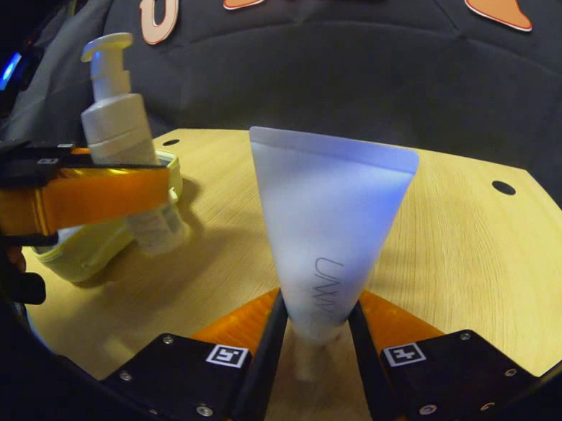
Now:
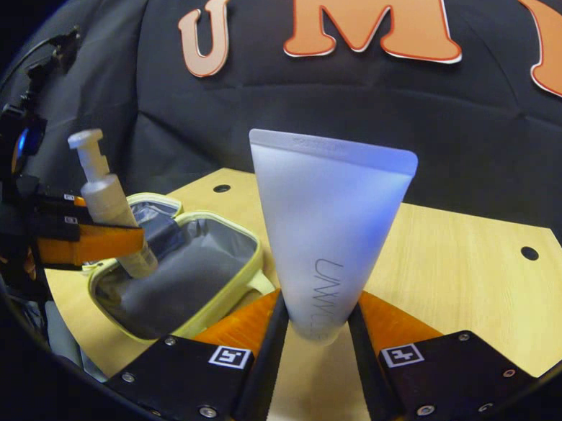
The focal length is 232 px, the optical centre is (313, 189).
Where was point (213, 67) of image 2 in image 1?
[164, 32]
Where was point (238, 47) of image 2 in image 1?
[186, 12]
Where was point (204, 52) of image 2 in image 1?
[158, 22]
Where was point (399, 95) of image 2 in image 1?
[329, 27]
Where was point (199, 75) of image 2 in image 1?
[153, 43]
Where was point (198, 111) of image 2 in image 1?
[153, 76]
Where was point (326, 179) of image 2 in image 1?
moved
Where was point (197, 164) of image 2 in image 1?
[153, 128]
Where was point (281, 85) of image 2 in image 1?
[222, 37]
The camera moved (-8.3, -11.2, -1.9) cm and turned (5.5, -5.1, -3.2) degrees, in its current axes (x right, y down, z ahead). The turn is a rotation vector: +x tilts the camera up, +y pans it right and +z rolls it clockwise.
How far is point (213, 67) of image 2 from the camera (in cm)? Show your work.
In image 1: (164, 32)
Lens distortion: too large to triangulate
Estimated depth ≈ 51.8 cm
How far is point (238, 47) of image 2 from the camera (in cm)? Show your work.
In image 1: (186, 12)
Lens distortion: too large to triangulate
Estimated depth ≈ 46.0 cm
